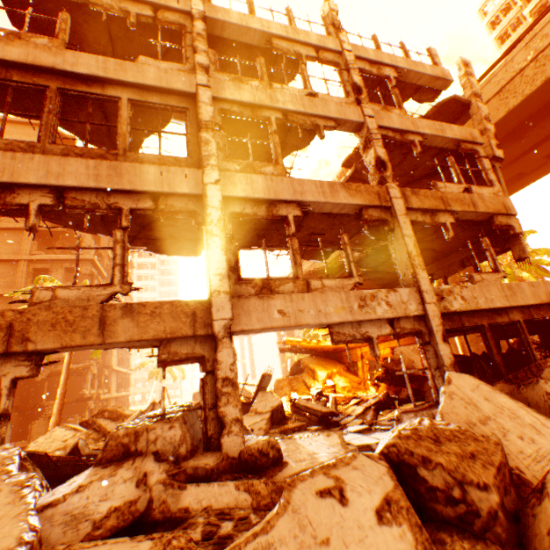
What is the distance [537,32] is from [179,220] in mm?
22585

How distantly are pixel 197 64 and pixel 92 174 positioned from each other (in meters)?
4.27

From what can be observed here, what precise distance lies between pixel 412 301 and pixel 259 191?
449 cm

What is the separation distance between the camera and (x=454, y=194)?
28.8 feet

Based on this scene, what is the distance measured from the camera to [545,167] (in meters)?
24.1

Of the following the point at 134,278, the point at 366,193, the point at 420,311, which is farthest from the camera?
the point at 134,278

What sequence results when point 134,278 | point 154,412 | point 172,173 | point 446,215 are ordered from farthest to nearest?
point 134,278
point 446,215
point 172,173
point 154,412

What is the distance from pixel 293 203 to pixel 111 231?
4.90 m

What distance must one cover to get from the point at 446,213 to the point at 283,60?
7566mm

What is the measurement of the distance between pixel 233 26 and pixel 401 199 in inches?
286

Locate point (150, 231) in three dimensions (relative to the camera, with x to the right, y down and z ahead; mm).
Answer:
(-3425, -1196, 7715)

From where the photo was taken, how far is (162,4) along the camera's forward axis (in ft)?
25.7

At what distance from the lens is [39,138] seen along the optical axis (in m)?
5.64

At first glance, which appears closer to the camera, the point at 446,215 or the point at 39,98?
the point at 39,98

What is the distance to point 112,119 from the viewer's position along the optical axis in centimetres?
763

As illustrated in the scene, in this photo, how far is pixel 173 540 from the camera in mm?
2861

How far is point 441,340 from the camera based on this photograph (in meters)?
6.53

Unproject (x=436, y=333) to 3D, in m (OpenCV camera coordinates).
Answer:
(3.74, 1.36, 6.55)

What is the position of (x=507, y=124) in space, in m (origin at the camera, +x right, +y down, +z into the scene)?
(15.23, -9.88, 18.57)

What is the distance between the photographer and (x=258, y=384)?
36.1 feet

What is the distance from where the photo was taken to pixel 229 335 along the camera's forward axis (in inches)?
206

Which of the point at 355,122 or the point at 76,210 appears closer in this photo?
the point at 76,210
